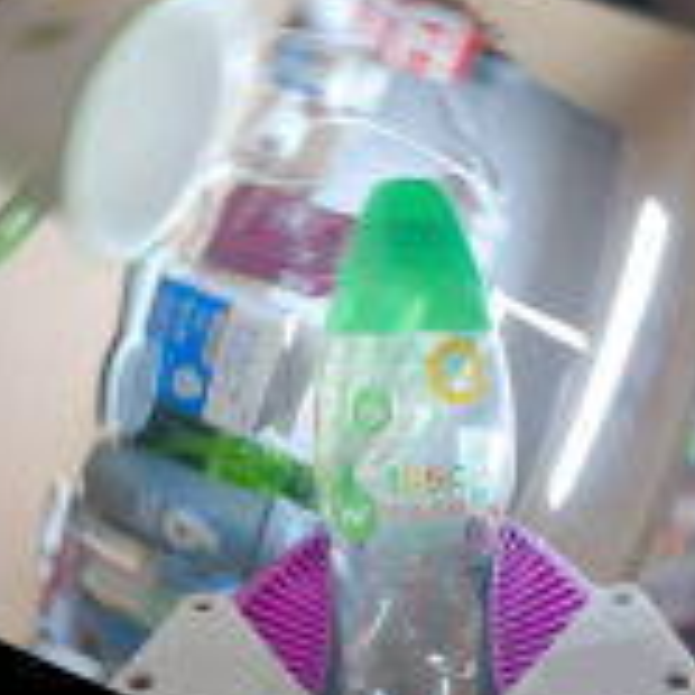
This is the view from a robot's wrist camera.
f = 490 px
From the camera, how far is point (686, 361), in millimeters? That's 337 millimetres.
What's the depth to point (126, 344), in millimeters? 371 millimetres from the camera.
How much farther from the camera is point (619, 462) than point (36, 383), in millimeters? Point (619, 462) sits 125 millimetres further back.
